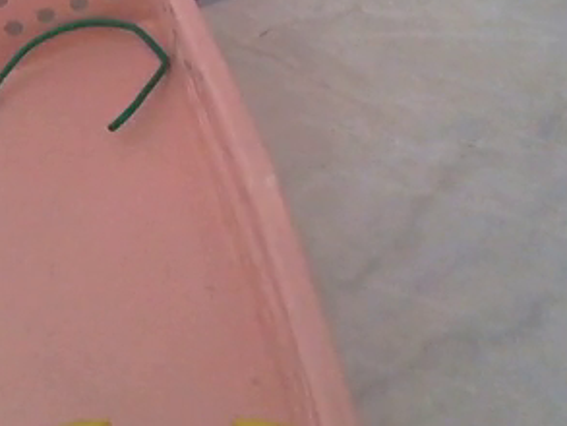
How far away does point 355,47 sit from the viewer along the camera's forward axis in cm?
29.6

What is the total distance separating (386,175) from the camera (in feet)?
0.85

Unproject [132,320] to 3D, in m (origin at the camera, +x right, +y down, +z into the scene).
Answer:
(-0.047, 0.034, 0.236)

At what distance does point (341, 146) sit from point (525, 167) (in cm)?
5.8

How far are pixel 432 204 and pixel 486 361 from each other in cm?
5.4

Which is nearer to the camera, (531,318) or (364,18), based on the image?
(531,318)

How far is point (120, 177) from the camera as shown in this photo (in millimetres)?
271

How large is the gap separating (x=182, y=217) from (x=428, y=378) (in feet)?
0.30

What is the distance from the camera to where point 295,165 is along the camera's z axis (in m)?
0.27

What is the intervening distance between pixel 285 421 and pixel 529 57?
155 mm

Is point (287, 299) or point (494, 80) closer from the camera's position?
point (287, 299)

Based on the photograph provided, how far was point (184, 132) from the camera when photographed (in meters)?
0.28

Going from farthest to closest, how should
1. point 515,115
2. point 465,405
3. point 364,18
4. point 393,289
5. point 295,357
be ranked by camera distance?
1. point 364,18
2. point 515,115
3. point 393,289
4. point 465,405
5. point 295,357

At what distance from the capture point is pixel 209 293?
9.33 inches

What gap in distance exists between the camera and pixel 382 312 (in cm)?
23.0

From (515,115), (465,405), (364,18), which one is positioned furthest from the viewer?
(364,18)

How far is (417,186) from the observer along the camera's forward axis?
254 mm

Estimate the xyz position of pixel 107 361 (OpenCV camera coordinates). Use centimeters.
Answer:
(-5.4, 4.5, 22.9)

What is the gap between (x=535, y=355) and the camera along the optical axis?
21.7 centimetres

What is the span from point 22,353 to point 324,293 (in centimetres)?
9.7

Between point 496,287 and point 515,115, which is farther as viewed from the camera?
point 515,115

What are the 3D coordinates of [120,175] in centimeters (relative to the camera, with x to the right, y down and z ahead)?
(-5.9, -1.4, 27.2)

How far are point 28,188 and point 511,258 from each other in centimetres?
16.7
